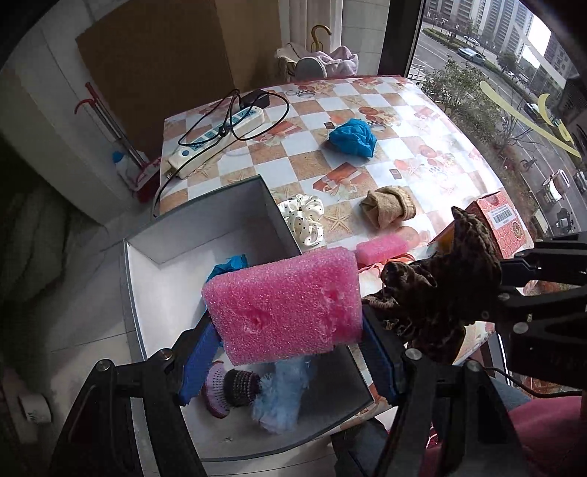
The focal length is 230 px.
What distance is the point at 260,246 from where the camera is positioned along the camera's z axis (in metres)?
0.34

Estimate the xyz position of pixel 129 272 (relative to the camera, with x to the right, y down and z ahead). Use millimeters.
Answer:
(-201, 39, 226)

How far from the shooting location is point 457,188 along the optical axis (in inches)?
15.27

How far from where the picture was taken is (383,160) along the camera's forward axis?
41.3 centimetres

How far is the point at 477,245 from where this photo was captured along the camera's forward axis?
9.1 cm

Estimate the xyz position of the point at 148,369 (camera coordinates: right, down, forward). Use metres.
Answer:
(-0.051, 0.046, 0.058)

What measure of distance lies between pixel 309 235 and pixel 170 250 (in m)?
0.21

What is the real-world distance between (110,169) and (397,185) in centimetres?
128.7

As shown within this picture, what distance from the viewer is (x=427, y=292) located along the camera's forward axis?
10.7 centimetres

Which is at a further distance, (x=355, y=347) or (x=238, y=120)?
(x=238, y=120)

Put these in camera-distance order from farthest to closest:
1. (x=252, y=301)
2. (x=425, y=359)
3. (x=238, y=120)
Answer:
1. (x=238, y=120)
2. (x=252, y=301)
3. (x=425, y=359)

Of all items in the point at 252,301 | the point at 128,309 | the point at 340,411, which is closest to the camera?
the point at 252,301

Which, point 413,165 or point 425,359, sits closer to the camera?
point 425,359

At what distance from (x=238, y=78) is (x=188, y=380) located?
1.01m

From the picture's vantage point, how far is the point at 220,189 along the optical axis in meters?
0.27

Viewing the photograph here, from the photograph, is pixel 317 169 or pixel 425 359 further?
pixel 317 169

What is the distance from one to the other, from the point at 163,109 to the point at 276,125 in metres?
0.73

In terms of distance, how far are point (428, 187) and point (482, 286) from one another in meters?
0.37

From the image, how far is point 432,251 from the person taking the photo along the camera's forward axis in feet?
0.87

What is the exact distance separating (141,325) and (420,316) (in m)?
0.27

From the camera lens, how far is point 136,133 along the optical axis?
87.4 cm

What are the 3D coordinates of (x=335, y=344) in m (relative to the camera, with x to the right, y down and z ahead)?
(0.020, 0.050, 0.099)

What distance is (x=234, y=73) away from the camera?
718 millimetres
